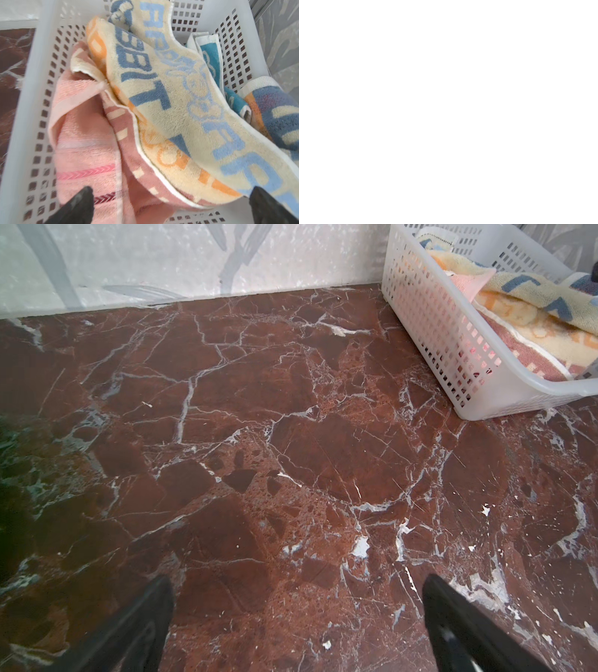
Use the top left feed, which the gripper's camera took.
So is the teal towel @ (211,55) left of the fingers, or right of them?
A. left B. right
B. right
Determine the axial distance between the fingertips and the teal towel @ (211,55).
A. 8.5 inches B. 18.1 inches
A. 8.5 inches
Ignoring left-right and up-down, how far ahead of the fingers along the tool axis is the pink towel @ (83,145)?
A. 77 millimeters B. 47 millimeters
A. 77 millimeters
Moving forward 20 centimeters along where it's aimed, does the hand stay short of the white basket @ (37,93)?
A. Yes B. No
B. No
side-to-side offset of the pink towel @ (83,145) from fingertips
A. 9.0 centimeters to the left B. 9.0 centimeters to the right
A. 9.0 centimeters to the left
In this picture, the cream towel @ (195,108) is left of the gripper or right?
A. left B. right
B. right
